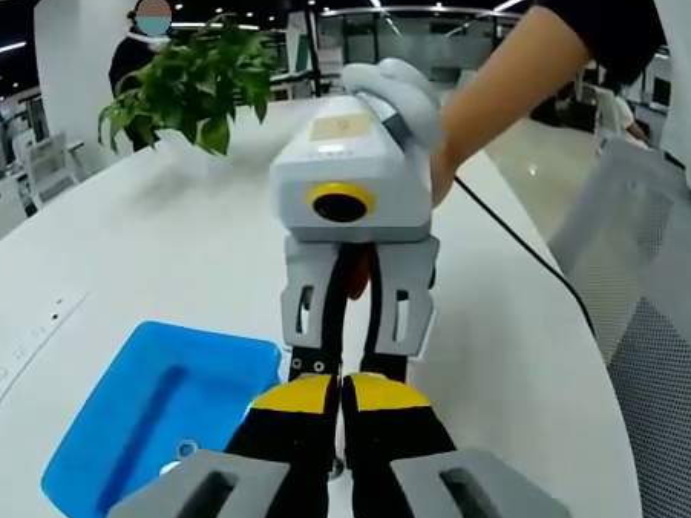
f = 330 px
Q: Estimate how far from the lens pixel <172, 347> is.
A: roughly 22.4 cm
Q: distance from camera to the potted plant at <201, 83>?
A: roughly 45.7 cm
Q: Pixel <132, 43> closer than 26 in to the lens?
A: no
